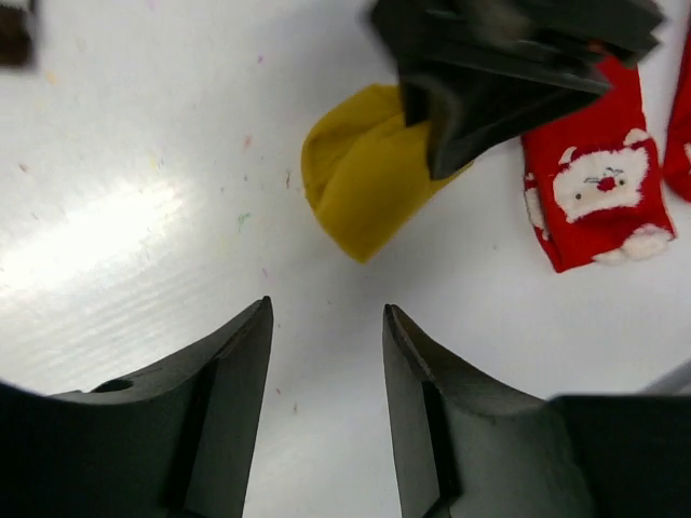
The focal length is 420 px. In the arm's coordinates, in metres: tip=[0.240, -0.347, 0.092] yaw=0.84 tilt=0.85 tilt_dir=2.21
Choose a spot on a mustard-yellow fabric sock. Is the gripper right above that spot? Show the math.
Mustard-yellow fabric sock: at (365, 173)
Spot straight below the gripper: (300, 286)
Offset right in the picture ≈ 0.023 m
Offset up in the picture ≈ 0.055 m
Picture right, in the arm's axes = (cos(yaw), sin(yaw)) = (cos(0.84), sin(0.84)) = (0.667, 0.745)
Picture up, in the arm's axes = (-sin(yaw), cos(yaw)) = (-0.745, 0.667)
Move = offset right × picture right + offset up × picture up = 0.023 × (0.667, 0.745) + 0.055 × (-0.745, 0.667) = (-0.026, 0.054) m
New position = tip + move = (0.240, -0.347) + (-0.026, 0.054) = (0.214, -0.293) m
Distance to move = √((-0.026)² + 0.054²) = 0.060 m
Lined up (within 0.02 m)? 0.060 ≥ 0.02, so no
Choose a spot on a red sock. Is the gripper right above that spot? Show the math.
Red sock: at (594, 175)
Spot straight below the gripper: (300, 286)
Offset right in the picture ≈ 0.167 m
Offset up in the picture ≈ 0.065 m
Picture right, in the arm's axes = (cos(yaw), sin(yaw)) = (cos(0.84), sin(0.84)) = (0.667, 0.745)
Picture up, in the arm's axes = (-sin(yaw), cos(yaw)) = (-0.745, 0.667)
Move = offset right × picture right + offset up × picture up = 0.167 × (0.667, 0.745) + 0.065 × (-0.745, 0.667) = (0.063, 0.168) m
New position = tip + move = (0.240, -0.347) + (0.063, 0.168) = (0.303, -0.179) m
Distance to move = √(0.063² + 0.168²) = 0.179 m
Lined up (within 0.02 m)? 0.179 ≥ 0.02, so no
